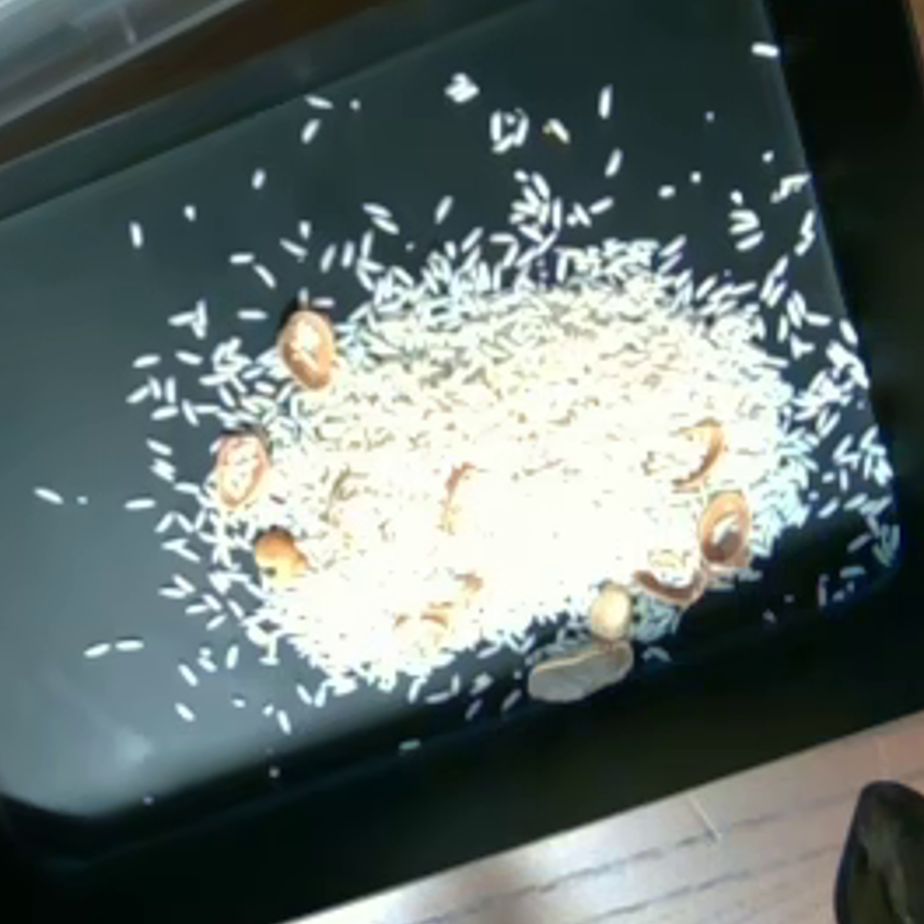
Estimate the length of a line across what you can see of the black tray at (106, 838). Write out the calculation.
True span ≈ 19.5 cm
Edges: (225, 79), (532, 838)
Apparent span = √((532 − 225)² + (838 − 79)²) = 819 px
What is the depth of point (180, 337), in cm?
27.3
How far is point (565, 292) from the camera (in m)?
0.27
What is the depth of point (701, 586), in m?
0.29
